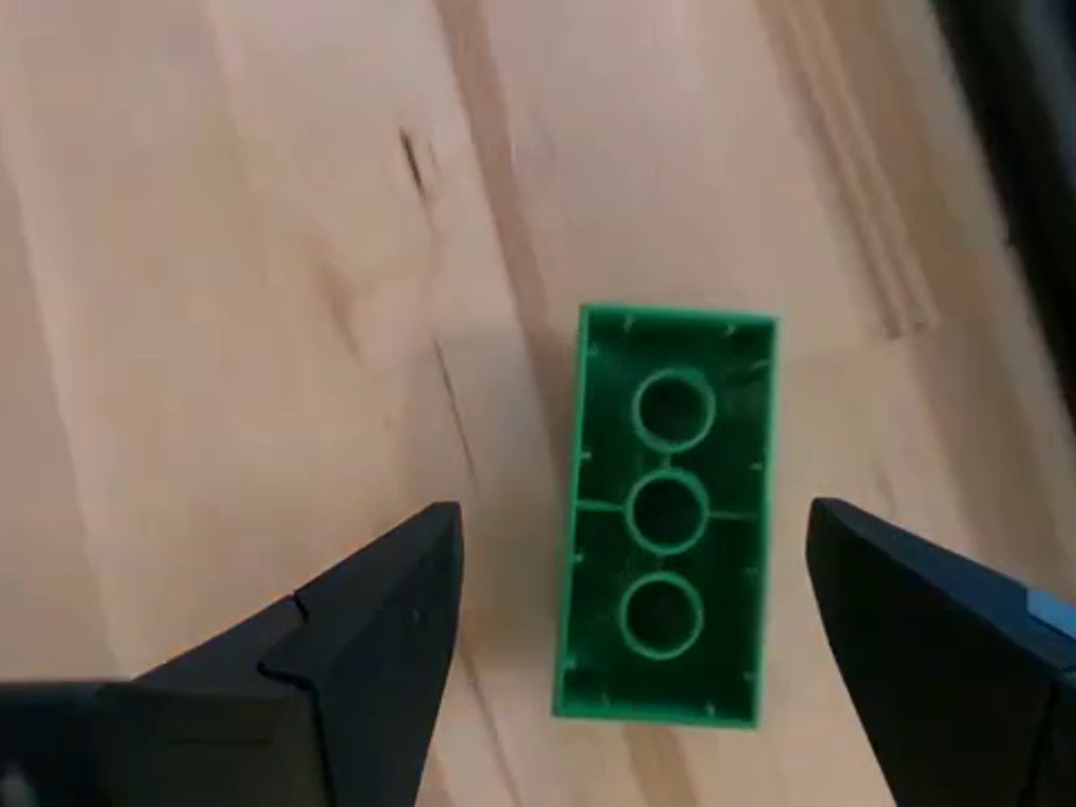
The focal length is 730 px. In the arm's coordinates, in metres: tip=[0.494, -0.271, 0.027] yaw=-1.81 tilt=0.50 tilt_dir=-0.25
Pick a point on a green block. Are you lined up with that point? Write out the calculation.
Green block: pixel (666, 541)
Spot straight below the gripper: (640, 527)
Offset right in the image ≈ 0.005 m
Offset up in the image ≈ -0.003 m
Image right, in the arm's axes = (cos(yaw), sin(yaw)) = (cos(-1.81), sin(-1.81)) = (-0.237, -0.972)
Image up, in the arm's axes = (-sin(yaw), cos(yaw)) = (0.972, -0.237)
Move = offset right × image right + offset up × image up = 0.005 × (-0.237, -0.972) + (-0.003) × (0.972, -0.237) = (-0.004, -0.004) m
Goal = tip + move = (0.494, -0.271) + (-0.004, -0.004) = (0.490, -0.275) m
Length of the move = √((-0.004)² + (-0.004)²) = 0.006 m
Lined up (within 0.02 m)? 0.006 < 0.02, so yes
